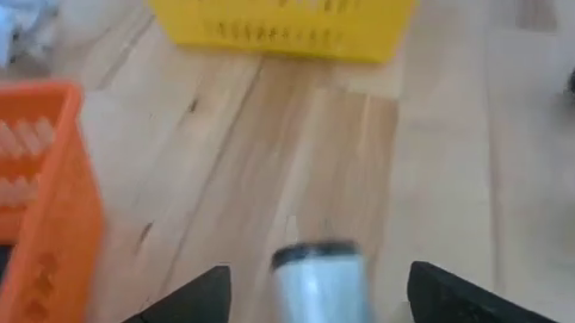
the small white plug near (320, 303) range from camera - 0.11 m
